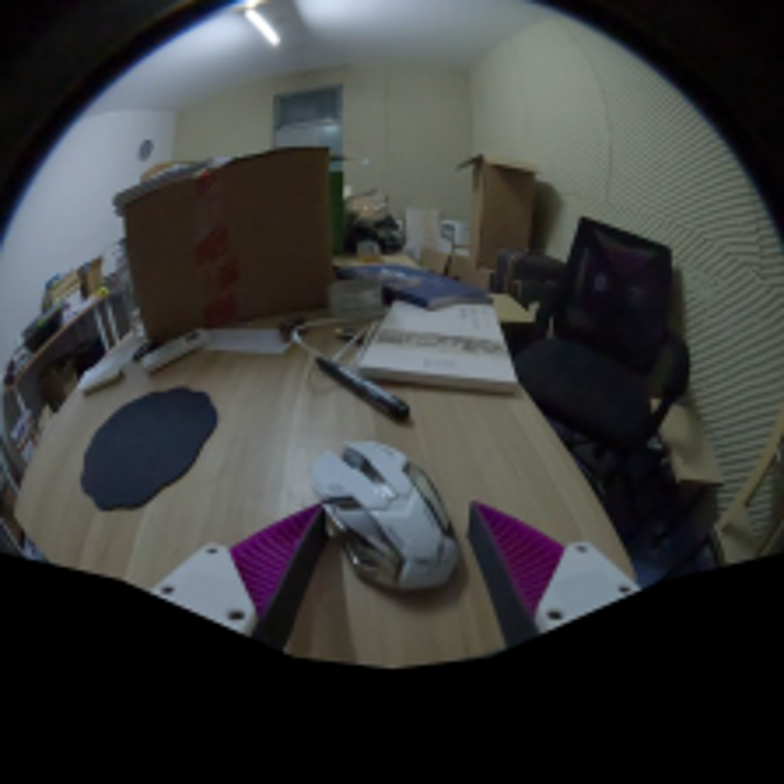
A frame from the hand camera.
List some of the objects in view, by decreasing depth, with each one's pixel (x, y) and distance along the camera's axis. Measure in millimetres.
brown cardboard box: [435, 260], 2561 mm
brown cardboard box: [460, 264], 2259 mm
brown cardboard box: [502, 187], 1587 mm
black office chair: [603, 362], 932 mm
blue book: [425, 288], 543 mm
white power strip: [197, 337], 433 mm
brown cardboard box: [243, 239], 433 mm
white book: [453, 344], 380 mm
black pen: [376, 397], 298 mm
white computer mouse: [386, 512], 154 mm

